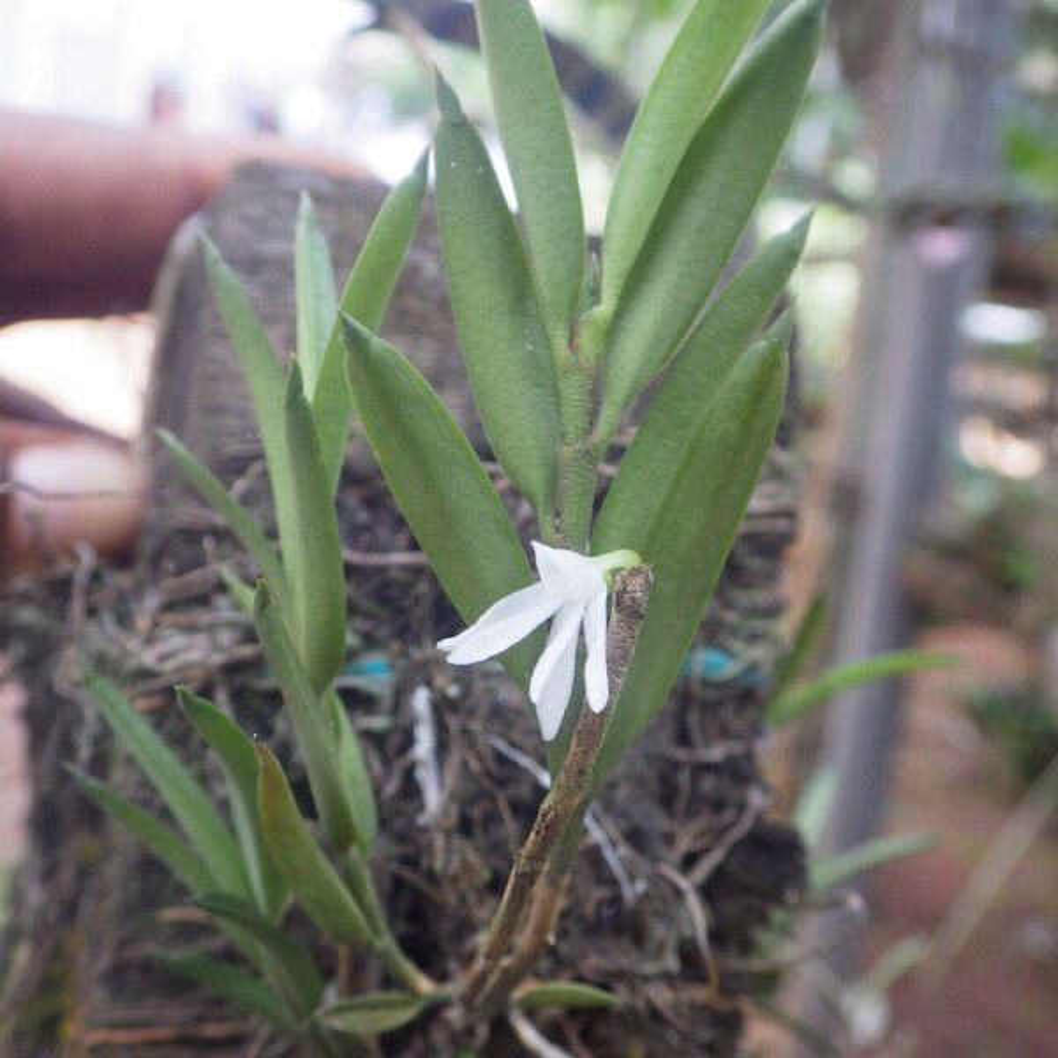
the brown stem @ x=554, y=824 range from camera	15 cm
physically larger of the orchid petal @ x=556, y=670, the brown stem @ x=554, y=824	The brown stem
